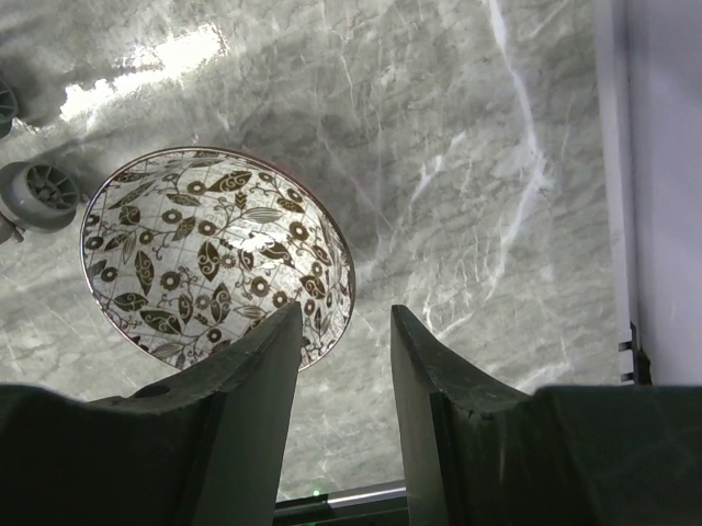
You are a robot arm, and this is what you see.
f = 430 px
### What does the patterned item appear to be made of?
Glazed ceramic

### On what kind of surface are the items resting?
A grey marbled surface

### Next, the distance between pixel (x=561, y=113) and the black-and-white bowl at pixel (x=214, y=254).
They're about 18.7cm apart.

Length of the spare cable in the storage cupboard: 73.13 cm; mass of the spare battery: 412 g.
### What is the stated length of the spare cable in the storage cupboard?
73.13 cm

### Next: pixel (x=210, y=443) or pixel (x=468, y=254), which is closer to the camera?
Pixel (x=210, y=443) is closest.

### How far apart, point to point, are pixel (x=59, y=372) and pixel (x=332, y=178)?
Looks like 23.9cm.

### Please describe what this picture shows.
The picture shows a bowl with a brown floral and leaf pattern on a grey marbled surface, seen from above between two dark gripper fingers.

